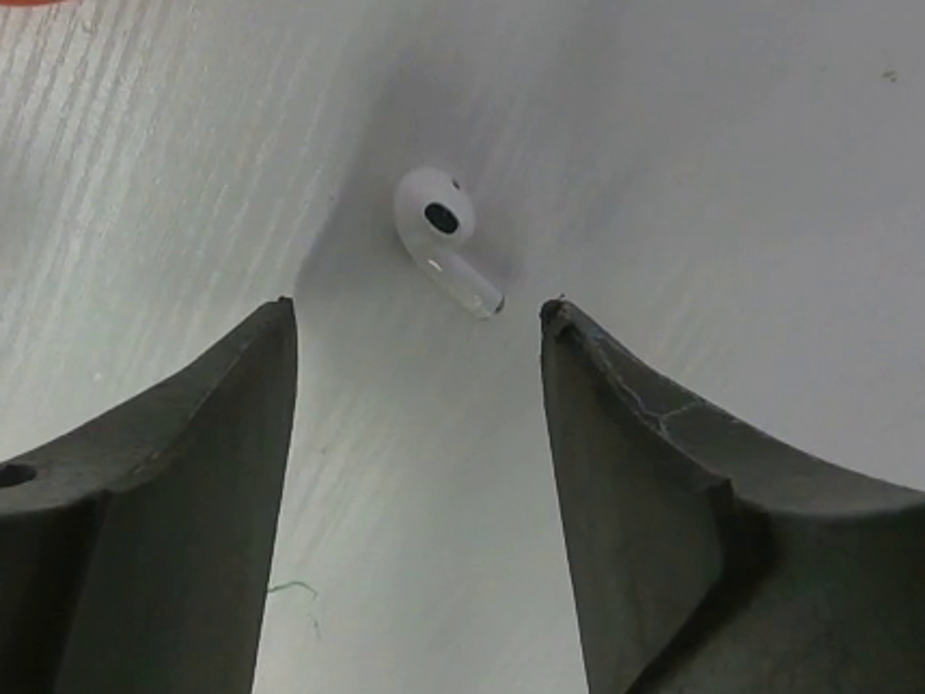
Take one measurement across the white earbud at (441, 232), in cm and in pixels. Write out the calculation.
True span ≈ 3.1 cm
Edges: (412, 173), (484, 318)
Span in the image = √((484 - 412)² + (318 - 173)²) = 162 px
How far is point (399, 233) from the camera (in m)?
0.15
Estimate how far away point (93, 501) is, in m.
0.06
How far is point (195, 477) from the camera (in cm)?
8.3
